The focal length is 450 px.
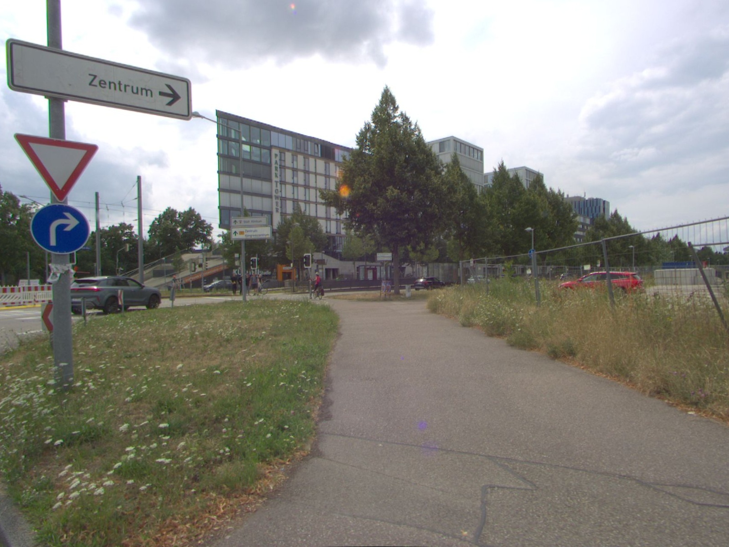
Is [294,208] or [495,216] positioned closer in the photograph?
[495,216]

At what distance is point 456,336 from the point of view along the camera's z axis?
10459 millimetres

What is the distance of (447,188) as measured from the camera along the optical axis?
97.1 feet

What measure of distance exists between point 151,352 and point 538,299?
909 cm

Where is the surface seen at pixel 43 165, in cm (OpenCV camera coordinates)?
(-383, -124, 547)

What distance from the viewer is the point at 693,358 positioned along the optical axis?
5.28 metres

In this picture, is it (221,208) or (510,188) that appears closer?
(510,188)

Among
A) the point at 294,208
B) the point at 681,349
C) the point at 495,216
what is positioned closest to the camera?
the point at 681,349

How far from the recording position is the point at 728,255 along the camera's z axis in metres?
5.15

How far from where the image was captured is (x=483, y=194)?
164 feet

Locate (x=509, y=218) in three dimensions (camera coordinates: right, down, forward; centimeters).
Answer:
(1513, -548, 4623)

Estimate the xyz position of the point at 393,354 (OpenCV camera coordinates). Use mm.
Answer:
(552, 1453, 8267)

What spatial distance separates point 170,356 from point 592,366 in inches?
266

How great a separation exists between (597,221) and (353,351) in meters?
81.8

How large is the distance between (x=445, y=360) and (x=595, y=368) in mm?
2301

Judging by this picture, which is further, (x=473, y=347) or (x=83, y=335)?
(x=83, y=335)

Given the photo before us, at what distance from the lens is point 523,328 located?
9298 millimetres

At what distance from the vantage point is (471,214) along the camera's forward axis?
39.3m

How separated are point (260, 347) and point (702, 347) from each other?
7000mm

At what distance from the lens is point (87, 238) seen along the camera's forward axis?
18.9 feet

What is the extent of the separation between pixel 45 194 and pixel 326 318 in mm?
9596

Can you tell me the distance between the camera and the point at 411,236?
31092 millimetres

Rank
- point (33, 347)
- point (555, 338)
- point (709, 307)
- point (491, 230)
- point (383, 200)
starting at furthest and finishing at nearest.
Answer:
point (491, 230) → point (383, 200) → point (709, 307) → point (33, 347) → point (555, 338)
